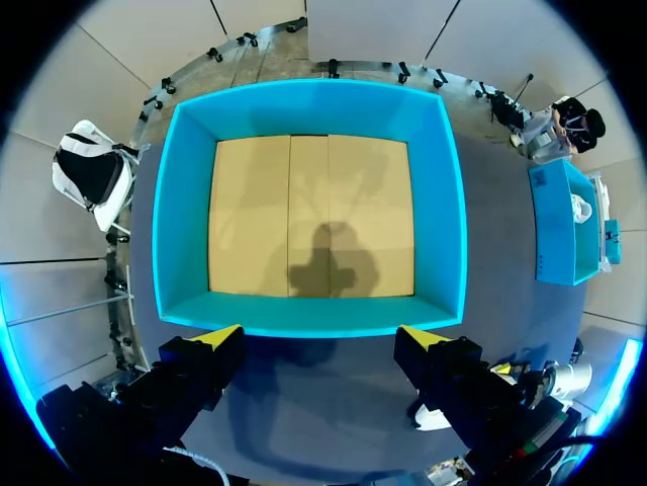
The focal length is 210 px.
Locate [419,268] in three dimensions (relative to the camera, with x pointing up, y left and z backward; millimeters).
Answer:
(-34, -160, -324)

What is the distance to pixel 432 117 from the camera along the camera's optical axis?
23.2cm

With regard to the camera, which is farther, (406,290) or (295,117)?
(406,290)

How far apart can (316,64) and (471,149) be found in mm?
1344

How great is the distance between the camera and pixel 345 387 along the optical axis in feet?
1.129

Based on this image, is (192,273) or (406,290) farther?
(406,290)

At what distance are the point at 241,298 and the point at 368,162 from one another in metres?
0.307

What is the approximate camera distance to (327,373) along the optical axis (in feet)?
1.128

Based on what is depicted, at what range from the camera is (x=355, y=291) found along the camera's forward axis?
0.338 m

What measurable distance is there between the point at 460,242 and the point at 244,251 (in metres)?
0.315

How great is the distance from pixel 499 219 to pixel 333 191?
37.6 cm

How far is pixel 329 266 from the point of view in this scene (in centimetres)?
33.9

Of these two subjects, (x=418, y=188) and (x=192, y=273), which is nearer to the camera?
(x=192, y=273)

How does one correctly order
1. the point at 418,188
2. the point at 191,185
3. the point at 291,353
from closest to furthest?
1. the point at 191,185
2. the point at 418,188
3. the point at 291,353

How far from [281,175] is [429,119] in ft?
0.825

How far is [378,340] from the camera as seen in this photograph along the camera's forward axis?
34.5 centimetres

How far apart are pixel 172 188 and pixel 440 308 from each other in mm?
394

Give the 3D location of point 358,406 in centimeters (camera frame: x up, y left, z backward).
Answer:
(-32.2, -7.5, -34.4)

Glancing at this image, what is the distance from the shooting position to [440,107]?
205 mm

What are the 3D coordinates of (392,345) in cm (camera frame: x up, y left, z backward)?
(-17.7, -12.9, -34.5)

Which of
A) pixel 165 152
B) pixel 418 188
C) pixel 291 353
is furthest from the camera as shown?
pixel 291 353

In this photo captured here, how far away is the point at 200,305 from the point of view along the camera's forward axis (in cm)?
25.7

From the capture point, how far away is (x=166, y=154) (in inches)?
8.04
